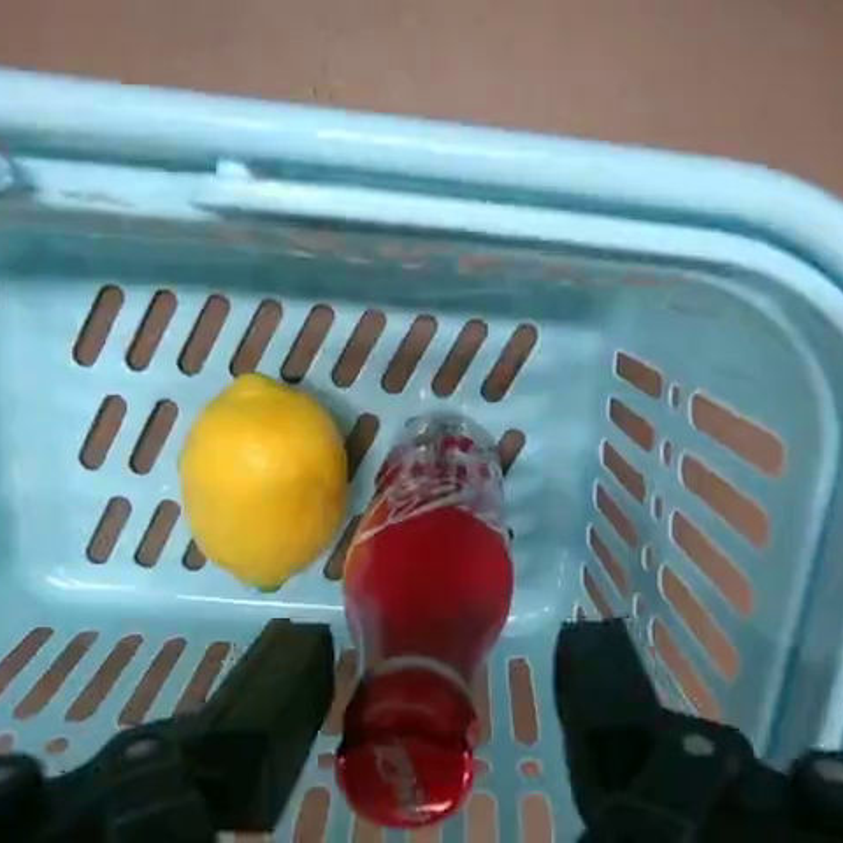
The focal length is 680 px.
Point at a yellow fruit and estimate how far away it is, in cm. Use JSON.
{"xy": [262, 461], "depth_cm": 25.0}
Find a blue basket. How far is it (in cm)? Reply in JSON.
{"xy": [710, 364], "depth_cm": 18.9}
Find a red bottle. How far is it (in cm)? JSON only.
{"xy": [429, 571], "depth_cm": 18.1}
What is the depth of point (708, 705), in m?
0.188
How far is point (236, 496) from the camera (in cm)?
25.2
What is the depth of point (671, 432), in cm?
22.0
